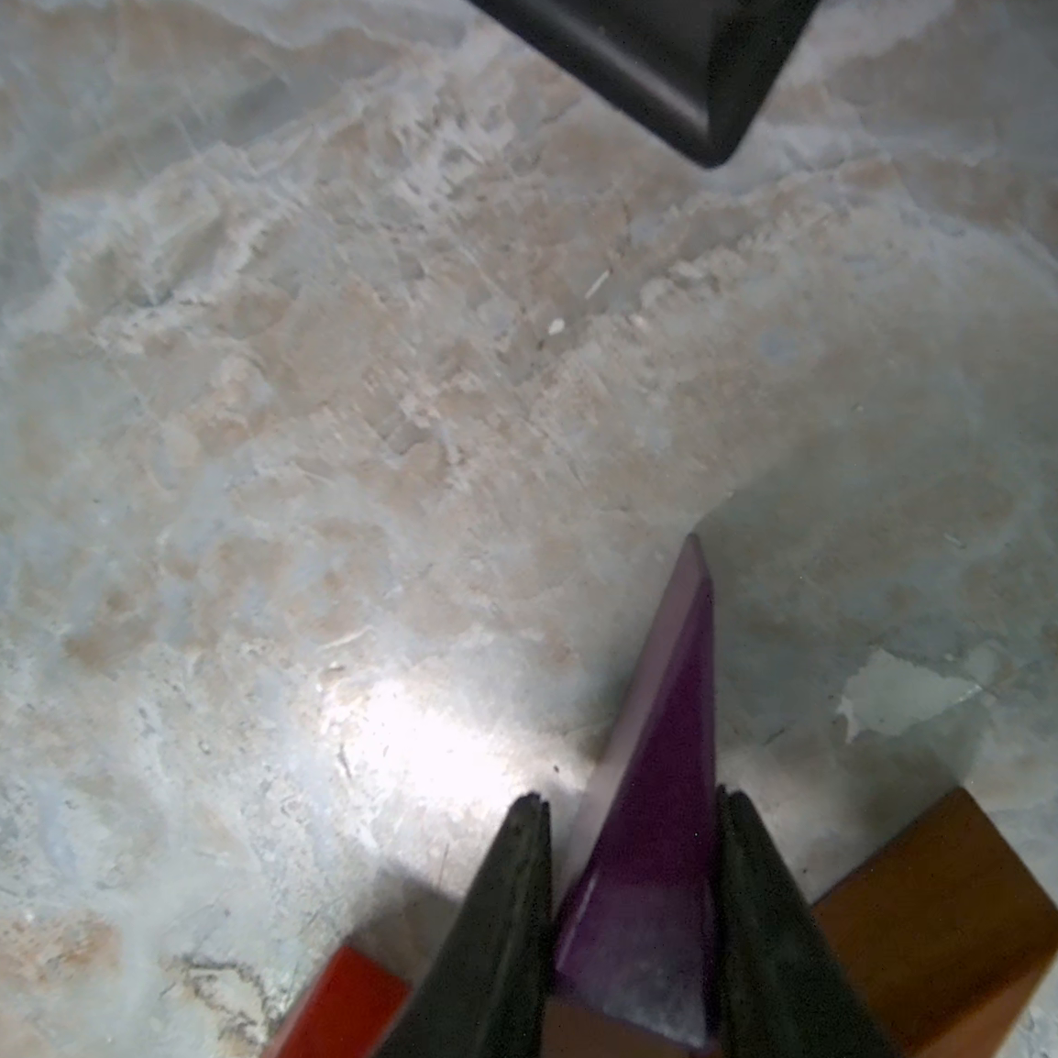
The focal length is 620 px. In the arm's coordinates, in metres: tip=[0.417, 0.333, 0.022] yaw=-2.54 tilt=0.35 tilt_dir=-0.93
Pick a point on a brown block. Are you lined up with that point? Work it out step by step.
Brown block: pixel (935, 912)
Spot straight below the gripper: (623, 875)
Offset right in the picture ≈ 0.047 m
Offset up in the picture ≈ -0.003 m
Picture right, in the arm's axes = (cos(yaw), sin(yaw)) = (cos(-2.54), sin(-2.54)) = (-0.824, -0.566)
Picture up, in the arm's axes = (-sin(yaw), cos(yaw)) = (0.566, -0.824)
Move = offset right · picture right + offset up · picture up = 0.047 · (-0.824, -0.566) + (-0.003) · (0.566, -0.824) = (-0.040, -0.024) m
Target = tip + move = (0.417, 0.333) + (-0.040, -0.024) = (0.377, 0.309) m
Distance to move = √((-0.040)² + (-0.024)²) = 0.047 m
Lined up (within 0.02 m)? 0.047 ≥ 0.02, so no
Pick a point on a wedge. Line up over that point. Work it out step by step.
Wedge: pixel (663, 742)
Spot straight below the gripper: (623, 875)
Offset right in the picture ≈ 0.006 m
Offset up in the picture ≈ 0.024 m
Picture right, in the arm's axes = (cos(yaw), sin(yaw)) = (cos(-2.54), sin(-2.54)) = (-0.824, -0.566)
Picture up, in the arm's axes = (-sin(yaw), cos(yaw)) = (0.566, -0.824)
Move = offset right · picture right + offset up · picture up = 0.006 · (-0.824, -0.566) + 0.024 · (0.566, -0.824) = (0.009, -0.023) m
Target = tip + move = (0.417, 0.333) + (0.009, -0.023) = (0.426, 0.310) m
Distance to move = √(0.009² + (-0.023)²) = 0.025 m
Lined up before the move (within 0.02 m)? 0.025 ≥ 0.02, so no
